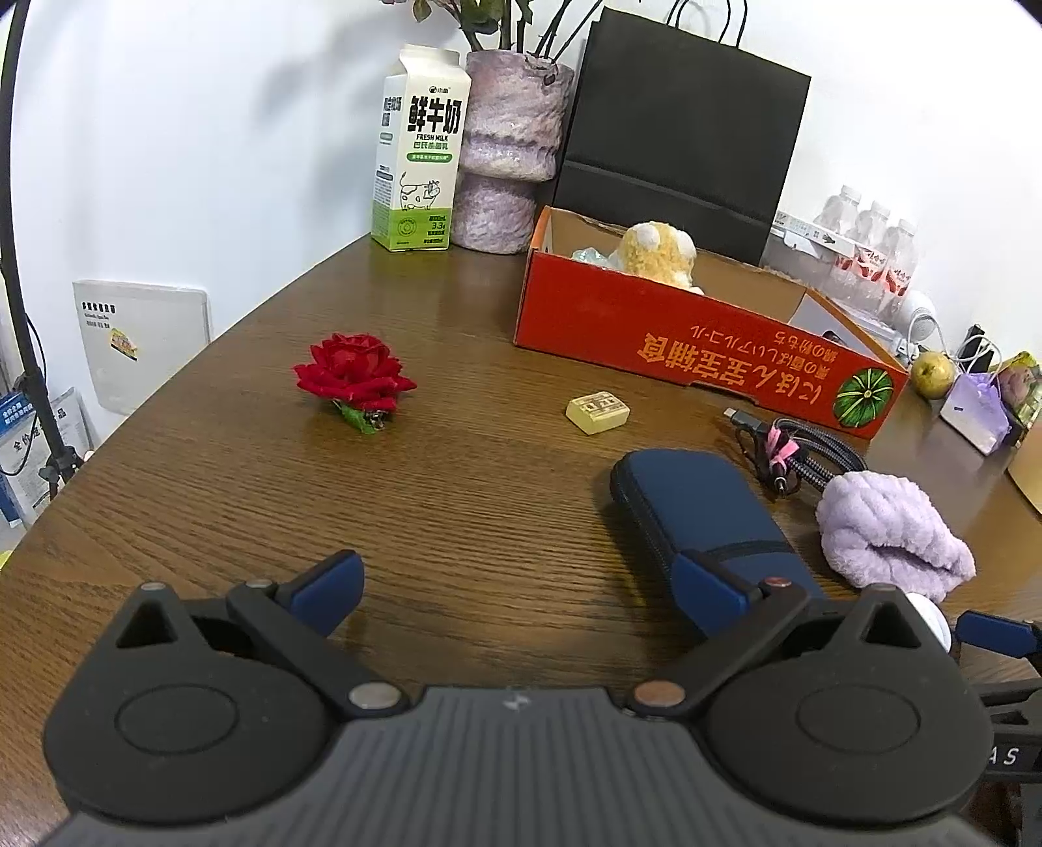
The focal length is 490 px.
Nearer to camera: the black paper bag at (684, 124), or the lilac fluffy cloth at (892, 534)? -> the lilac fluffy cloth
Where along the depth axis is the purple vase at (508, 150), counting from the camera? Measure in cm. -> around 45.1 centimetres
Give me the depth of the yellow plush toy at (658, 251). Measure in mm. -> around 335 millimetres
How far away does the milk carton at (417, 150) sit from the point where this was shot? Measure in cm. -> around 42.4 centimetres
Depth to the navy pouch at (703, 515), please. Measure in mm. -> around 182 millimetres
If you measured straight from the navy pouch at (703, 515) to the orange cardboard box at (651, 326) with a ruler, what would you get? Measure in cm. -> around 16.7 centimetres
